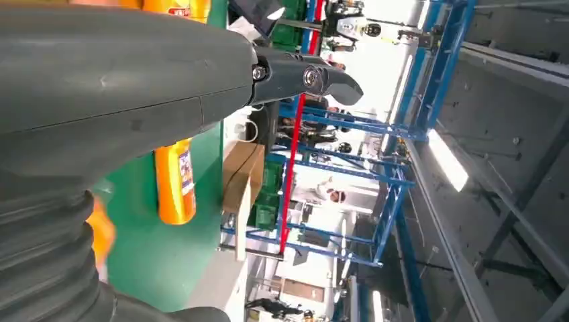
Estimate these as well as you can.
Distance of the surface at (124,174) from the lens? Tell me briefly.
The surface at (124,174) sits 0.505 m from the camera.
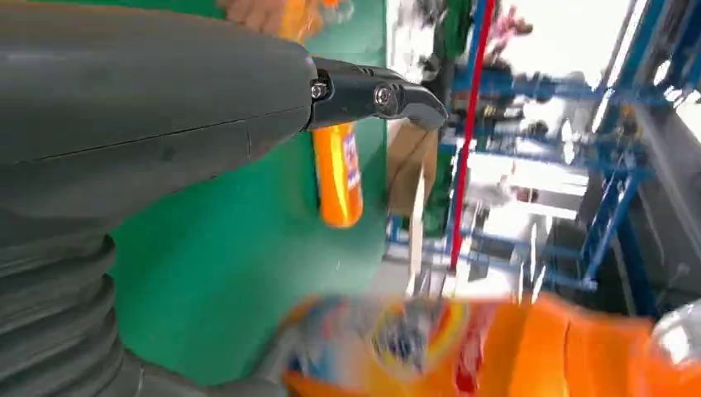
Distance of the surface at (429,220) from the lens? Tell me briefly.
The surface at (429,220) sits 3.182 m from the camera.
